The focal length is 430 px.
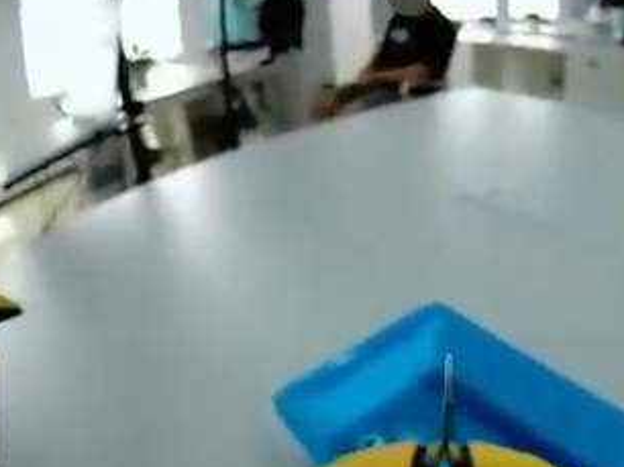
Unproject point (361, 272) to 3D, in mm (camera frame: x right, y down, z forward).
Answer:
(47, 37, 407)

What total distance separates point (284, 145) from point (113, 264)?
0.401 m

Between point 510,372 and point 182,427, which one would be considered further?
point 182,427

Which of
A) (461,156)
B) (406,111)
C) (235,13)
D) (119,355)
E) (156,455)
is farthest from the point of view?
(235,13)

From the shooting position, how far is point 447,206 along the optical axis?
0.494m

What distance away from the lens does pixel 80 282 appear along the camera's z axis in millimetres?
483

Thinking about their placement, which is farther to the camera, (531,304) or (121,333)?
(121,333)

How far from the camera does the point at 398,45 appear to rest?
1998 mm

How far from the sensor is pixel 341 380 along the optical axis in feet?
0.797

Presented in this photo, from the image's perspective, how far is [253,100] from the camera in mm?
2331

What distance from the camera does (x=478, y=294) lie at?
347 millimetres

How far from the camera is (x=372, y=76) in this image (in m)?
2.096

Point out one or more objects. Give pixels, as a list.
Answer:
- tweezers (445, 414)

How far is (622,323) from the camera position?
27.5 centimetres

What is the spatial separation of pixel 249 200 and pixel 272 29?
2.005 metres

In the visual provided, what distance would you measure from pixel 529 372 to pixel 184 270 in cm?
36.7

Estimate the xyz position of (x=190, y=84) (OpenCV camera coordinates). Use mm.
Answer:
(-650, -728, 2058)

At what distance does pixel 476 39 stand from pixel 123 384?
11.037 feet
